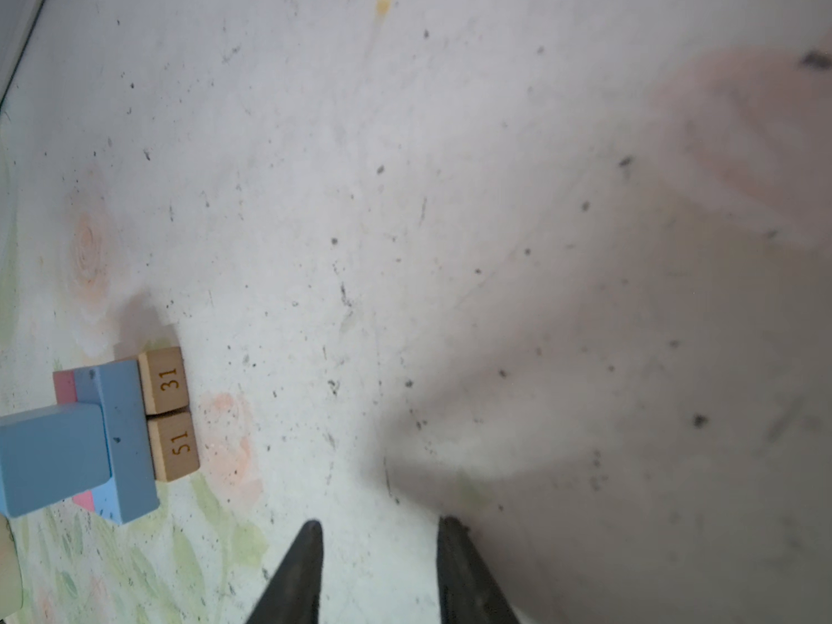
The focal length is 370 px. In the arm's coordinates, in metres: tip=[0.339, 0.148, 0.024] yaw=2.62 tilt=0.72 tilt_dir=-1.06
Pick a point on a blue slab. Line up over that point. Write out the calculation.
Blue slab: at (47, 450)
Spot straight below the gripper: (403, 516)
Offset right in the picture ≈ -0.118 m
Offset up in the picture ≈ 0.006 m
Picture right, in the arm's axes = (cos(yaw), sin(yaw)) = (cos(2.62), sin(2.62)) = (-0.867, 0.498)
Picture up, in the arm's axes = (-sin(yaw), cos(yaw)) = (-0.498, -0.867)
Move = offset right * picture right + offset up * picture up = -0.118 * (-0.867, 0.498) + 0.006 * (-0.498, -0.867) = (0.099, -0.064) m
Goal = tip + move = (0.339, 0.148) + (0.099, -0.064) = (0.438, 0.084) m
Length of the move = sqrt(0.099^2 + (-0.064)^2) = 0.118 m
Lined up before the move (within 0.02 m)? 0.118 >= 0.02, so no
